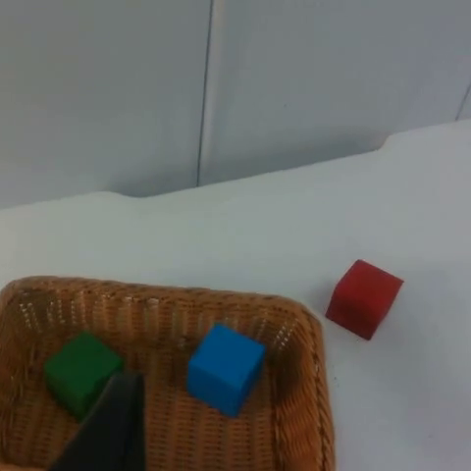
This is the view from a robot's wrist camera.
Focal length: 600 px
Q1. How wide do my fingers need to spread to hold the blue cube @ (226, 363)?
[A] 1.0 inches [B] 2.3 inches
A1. B

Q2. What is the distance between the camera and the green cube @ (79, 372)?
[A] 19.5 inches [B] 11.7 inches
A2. A

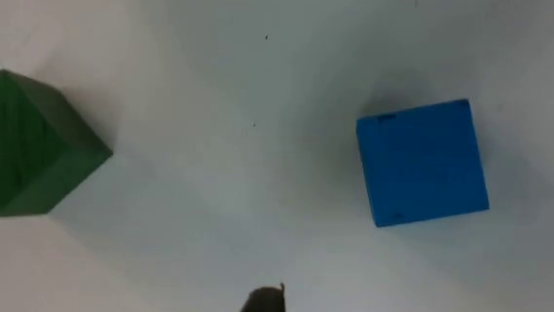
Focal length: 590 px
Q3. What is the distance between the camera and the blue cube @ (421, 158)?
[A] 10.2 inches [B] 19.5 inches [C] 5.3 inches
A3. A

